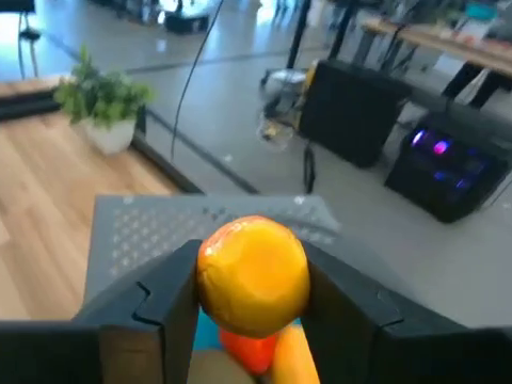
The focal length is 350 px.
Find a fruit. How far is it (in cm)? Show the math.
Pixel: (253, 272)
Edges: (252, 217), (252, 336)
Span in pixels = 336 - 217 = 119 px
Real span ~ 3.2 cm
Distance = focal length * real span / span in pixels = 350 * 3.2 / 119 = 9.4 cm
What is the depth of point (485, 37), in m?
2.494
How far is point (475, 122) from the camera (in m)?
2.154
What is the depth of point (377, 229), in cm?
195.4
